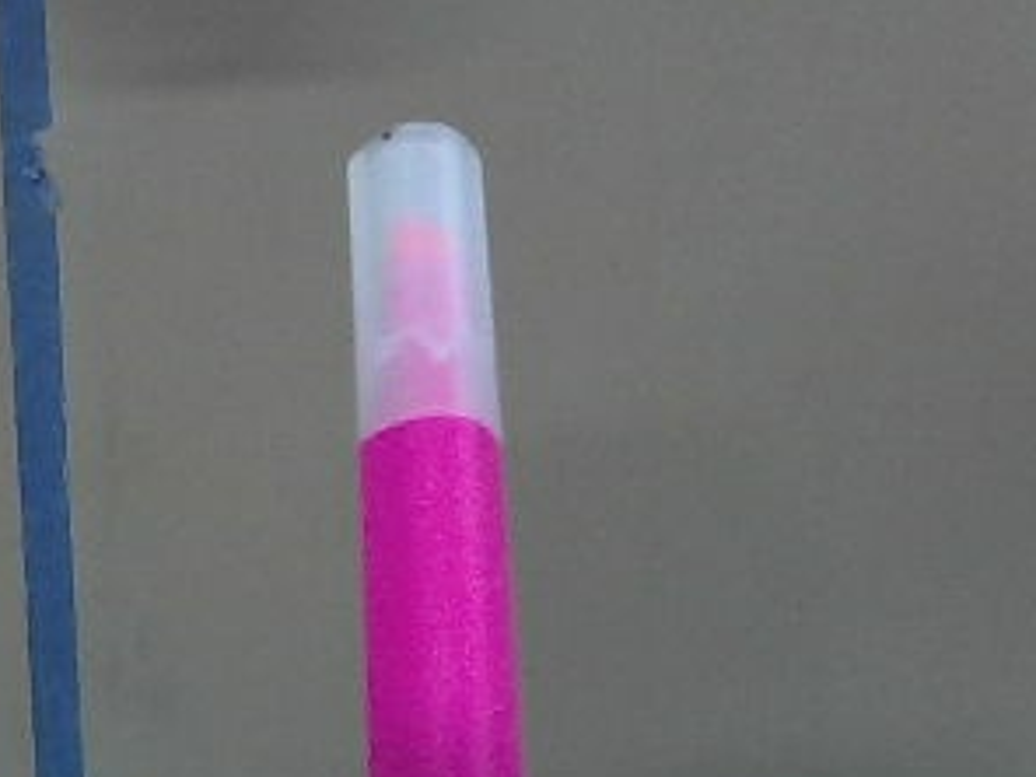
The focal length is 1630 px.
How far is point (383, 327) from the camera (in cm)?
17.7
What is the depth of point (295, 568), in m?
0.343
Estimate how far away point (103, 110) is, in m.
0.321
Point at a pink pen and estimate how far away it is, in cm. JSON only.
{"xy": [432, 460], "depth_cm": 16.7}
